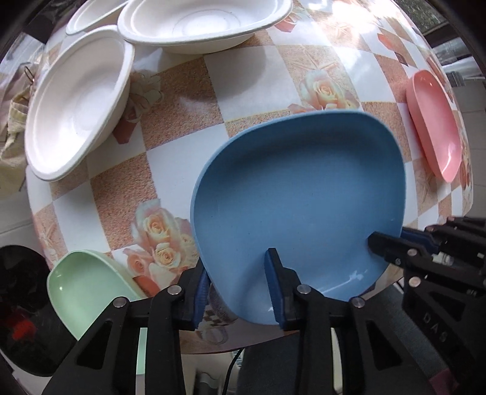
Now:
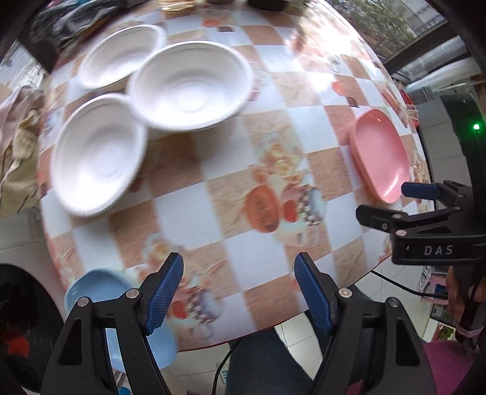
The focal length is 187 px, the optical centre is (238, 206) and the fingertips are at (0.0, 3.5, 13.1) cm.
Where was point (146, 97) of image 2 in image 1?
[144, 23]
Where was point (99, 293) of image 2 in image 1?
[85, 282]
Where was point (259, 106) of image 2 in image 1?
[297, 39]
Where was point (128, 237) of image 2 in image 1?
[113, 207]
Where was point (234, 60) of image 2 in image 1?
out of view
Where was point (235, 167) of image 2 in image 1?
[268, 106]
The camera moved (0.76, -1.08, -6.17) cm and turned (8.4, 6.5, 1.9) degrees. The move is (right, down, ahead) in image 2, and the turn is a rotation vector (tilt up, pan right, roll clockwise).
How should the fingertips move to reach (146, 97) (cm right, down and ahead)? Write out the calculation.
Same point in image 1: (144, 23)
Lens distortion: too large to triangulate
Depth: about 15.5 cm
Right of the camera: about -9.7 cm
Down from the camera: about -11.5 cm
From the fingertips = (right, down, depth) - fingertips = (-9.7, -11.5, 15.5) - (0.0, 3.5, 13.1) = (-9.7, -15.0, 2.4) cm
Is that point where the fingertips would close? no
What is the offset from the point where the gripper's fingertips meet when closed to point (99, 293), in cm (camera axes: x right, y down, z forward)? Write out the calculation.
Same point in image 1: (85, 282)
Lens distortion: too large to triangulate
Depth: about 14.9 cm
Right of the camera: about -15.5 cm
Down from the camera: about 9.7 cm
From the fingertips = (right, down, depth) - fingertips = (-15.5, 9.7, 14.9) - (0.0, 3.5, 13.1) = (-15.5, 6.2, 1.8) cm
Is that point where the fingertips would close? no
